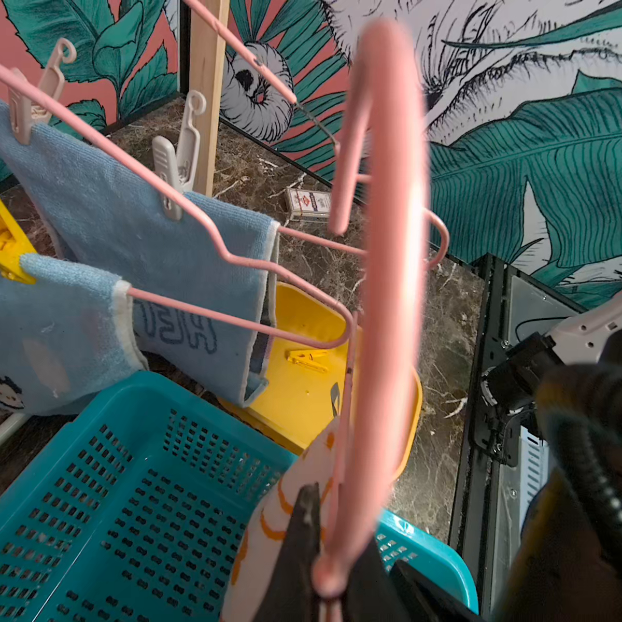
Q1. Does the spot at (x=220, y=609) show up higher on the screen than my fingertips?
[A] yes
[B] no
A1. [B]

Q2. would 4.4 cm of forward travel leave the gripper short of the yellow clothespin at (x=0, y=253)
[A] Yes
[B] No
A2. [A]

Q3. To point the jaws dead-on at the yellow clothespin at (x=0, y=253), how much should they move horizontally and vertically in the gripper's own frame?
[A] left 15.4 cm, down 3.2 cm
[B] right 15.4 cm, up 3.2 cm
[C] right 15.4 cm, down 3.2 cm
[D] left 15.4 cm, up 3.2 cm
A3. [D]

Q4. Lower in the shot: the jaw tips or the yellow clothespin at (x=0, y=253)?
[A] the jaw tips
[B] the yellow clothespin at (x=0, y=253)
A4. [A]

